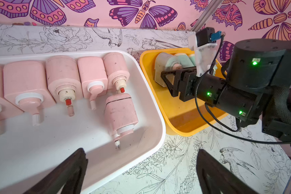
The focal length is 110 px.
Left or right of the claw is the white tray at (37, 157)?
left
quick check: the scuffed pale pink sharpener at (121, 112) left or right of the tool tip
left
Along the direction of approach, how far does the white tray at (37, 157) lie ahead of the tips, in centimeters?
about 7.1 cm
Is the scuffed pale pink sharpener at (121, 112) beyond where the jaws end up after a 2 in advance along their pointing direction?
yes
